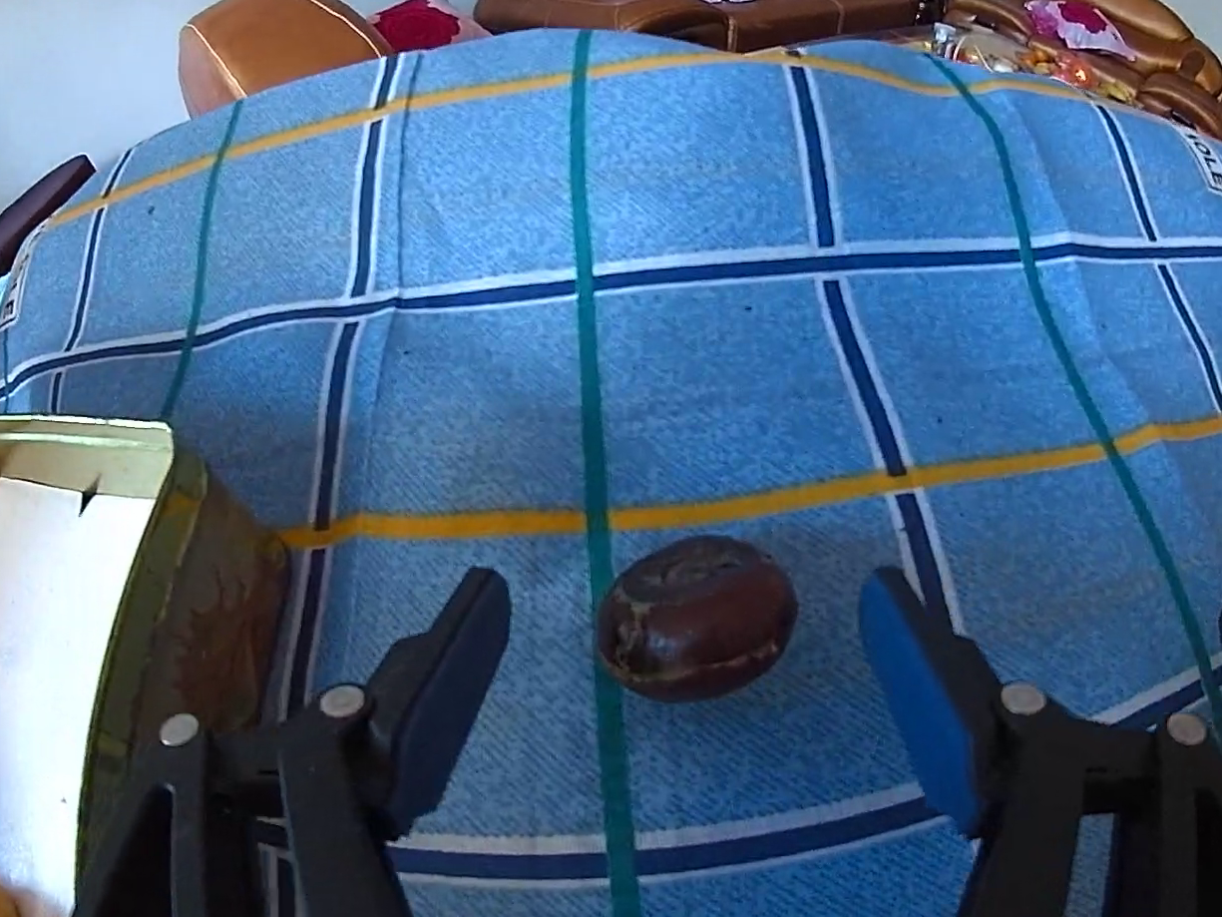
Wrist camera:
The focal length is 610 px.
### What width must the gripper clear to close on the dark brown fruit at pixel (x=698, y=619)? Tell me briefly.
To fit around the dark brown fruit at pixel (x=698, y=619), the fingers should spread 3.8 centimetres.

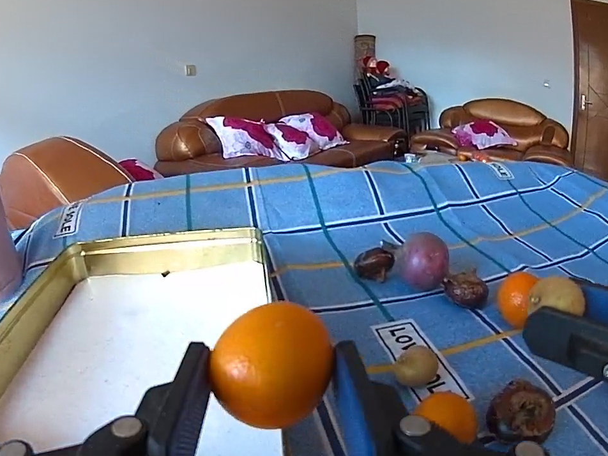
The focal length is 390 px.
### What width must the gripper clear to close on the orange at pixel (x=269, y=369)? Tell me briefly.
To fit around the orange at pixel (x=269, y=369), the fingers should spread 3.3 centimetres.

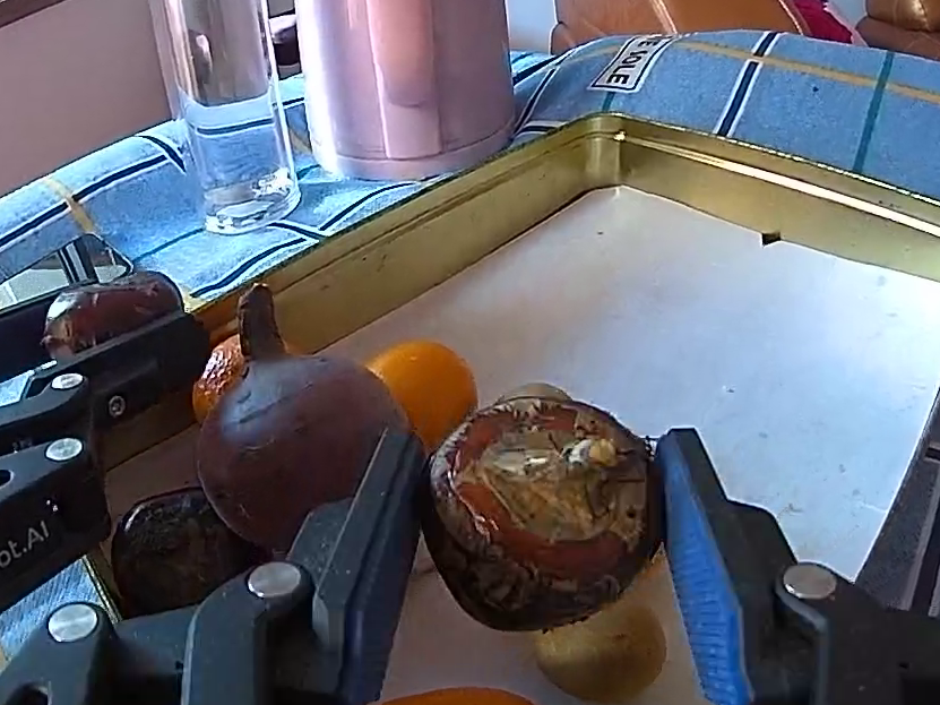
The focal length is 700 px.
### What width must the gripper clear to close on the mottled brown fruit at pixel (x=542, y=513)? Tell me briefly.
To fit around the mottled brown fruit at pixel (x=542, y=513), the fingers should spread 3.7 centimetres.

